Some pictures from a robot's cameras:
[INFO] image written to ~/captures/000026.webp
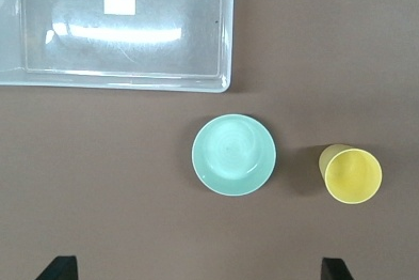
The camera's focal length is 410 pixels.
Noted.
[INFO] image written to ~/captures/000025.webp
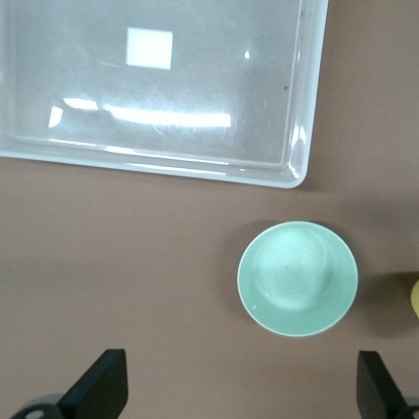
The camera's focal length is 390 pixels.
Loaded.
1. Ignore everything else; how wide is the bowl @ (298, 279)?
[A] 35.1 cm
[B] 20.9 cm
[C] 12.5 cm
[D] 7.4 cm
C
